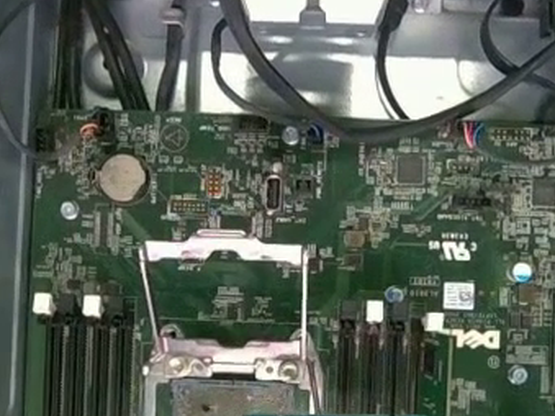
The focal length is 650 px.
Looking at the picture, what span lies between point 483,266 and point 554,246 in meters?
0.031

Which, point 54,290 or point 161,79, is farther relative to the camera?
point 161,79

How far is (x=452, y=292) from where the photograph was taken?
0.273m

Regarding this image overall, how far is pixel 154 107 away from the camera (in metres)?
0.303

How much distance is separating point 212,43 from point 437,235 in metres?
0.131

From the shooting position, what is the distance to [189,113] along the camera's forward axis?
0.286 metres

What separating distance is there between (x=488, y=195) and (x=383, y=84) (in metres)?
0.066

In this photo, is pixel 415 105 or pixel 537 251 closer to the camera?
pixel 537 251

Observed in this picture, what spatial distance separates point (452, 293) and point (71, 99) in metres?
0.191

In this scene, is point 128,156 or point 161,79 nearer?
point 128,156

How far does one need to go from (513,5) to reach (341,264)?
14.4 centimetres

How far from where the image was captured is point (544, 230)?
274 mm

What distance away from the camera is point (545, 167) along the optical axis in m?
0.276

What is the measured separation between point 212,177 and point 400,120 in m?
0.084

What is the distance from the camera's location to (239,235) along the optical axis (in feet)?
0.895

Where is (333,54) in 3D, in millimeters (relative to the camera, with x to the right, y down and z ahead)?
(25, -69, 299)

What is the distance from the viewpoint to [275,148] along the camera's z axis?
0.283 m

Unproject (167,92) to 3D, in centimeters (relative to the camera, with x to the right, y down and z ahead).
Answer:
(-4.9, -5.2, 30.0)

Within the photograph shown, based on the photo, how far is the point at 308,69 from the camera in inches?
11.79

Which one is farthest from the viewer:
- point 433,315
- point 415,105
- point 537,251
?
point 415,105

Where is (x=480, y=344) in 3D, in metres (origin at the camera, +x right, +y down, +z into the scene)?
(0.086, 0.058, 0.270)

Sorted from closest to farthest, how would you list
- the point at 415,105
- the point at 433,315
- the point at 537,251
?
the point at 433,315 < the point at 537,251 < the point at 415,105

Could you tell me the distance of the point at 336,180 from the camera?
28.0 centimetres
